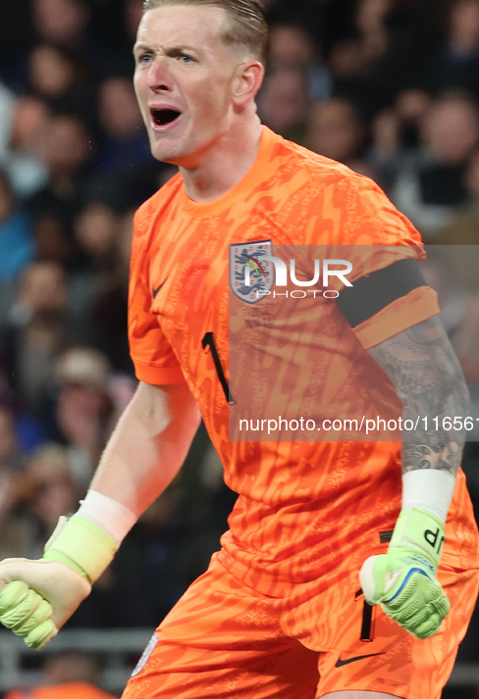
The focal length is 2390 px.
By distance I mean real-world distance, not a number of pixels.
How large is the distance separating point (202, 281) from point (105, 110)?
6949 mm

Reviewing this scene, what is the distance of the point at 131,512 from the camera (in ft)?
18.6

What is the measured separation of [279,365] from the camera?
506 cm

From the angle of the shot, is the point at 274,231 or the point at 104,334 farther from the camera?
the point at 104,334

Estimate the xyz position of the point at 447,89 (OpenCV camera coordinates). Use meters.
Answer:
(1.02, -1.27, 11.72)

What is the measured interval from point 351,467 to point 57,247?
6.98 m

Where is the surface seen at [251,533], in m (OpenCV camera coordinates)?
(0.03, 0.40, 5.14)

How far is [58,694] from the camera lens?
9.68 meters

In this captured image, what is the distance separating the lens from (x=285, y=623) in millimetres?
4947

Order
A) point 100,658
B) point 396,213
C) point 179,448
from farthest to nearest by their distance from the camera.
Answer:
point 100,658 → point 179,448 → point 396,213

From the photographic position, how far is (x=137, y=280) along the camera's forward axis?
557 centimetres

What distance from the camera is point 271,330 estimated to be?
504 cm

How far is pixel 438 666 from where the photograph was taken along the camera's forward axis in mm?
4683

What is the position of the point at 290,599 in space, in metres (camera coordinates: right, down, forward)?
(0.10, 0.52, 4.93)

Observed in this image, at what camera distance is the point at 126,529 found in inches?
224

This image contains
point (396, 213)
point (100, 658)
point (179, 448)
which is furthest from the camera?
point (100, 658)

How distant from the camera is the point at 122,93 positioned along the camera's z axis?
11.8 metres

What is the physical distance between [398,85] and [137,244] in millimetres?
6702

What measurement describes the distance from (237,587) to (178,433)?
756 mm

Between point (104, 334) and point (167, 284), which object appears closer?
point (167, 284)

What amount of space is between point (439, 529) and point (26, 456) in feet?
21.9

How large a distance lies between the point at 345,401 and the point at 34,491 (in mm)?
5853
